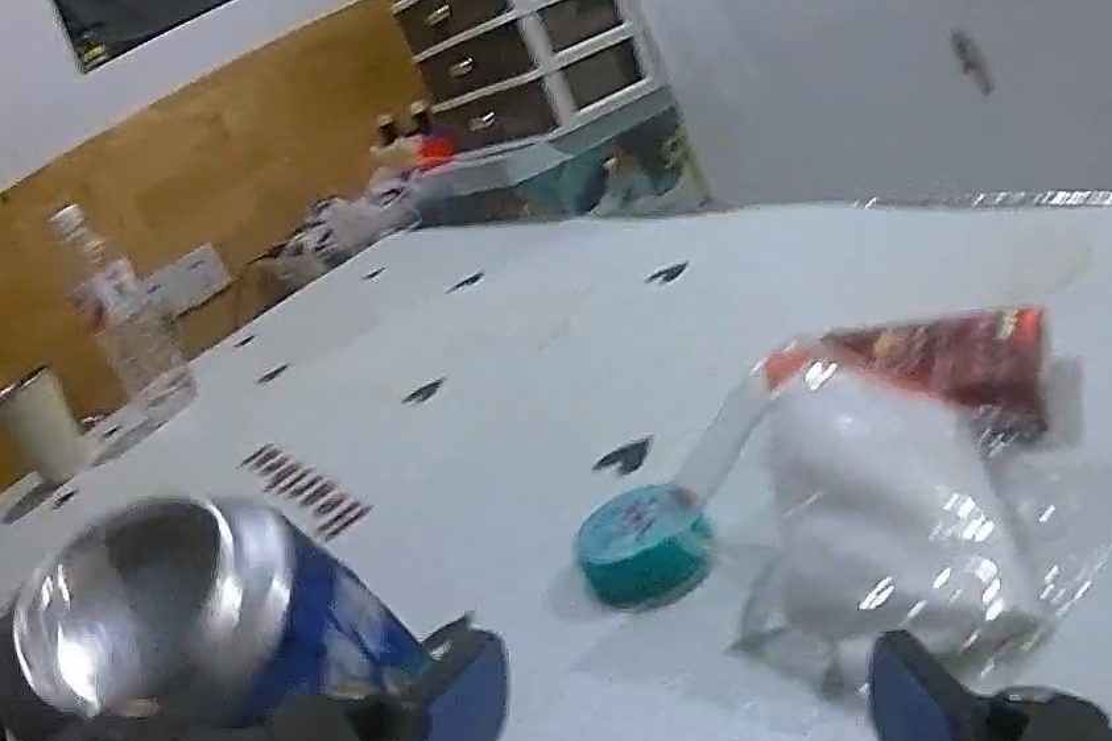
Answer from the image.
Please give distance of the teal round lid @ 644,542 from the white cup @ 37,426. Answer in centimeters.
Somewhere around 77.4 cm.
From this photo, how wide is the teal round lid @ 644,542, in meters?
Looks like 0.047 m.
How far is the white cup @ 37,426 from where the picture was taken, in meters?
Roughly 0.789 m from the viewpoint.
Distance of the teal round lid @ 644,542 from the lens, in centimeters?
It's roughly 32.4 cm from the lens.
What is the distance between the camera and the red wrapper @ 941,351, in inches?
Close to 13.3 in.
